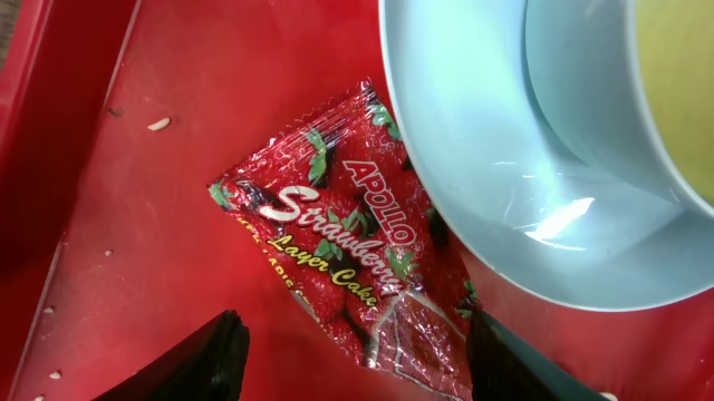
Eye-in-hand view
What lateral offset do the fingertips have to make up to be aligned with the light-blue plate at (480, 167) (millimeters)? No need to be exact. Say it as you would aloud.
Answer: Right forty-two millimetres
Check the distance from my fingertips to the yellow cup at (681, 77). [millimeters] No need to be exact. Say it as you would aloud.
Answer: Ninety-four millimetres
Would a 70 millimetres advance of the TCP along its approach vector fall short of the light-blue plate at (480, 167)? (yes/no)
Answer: No
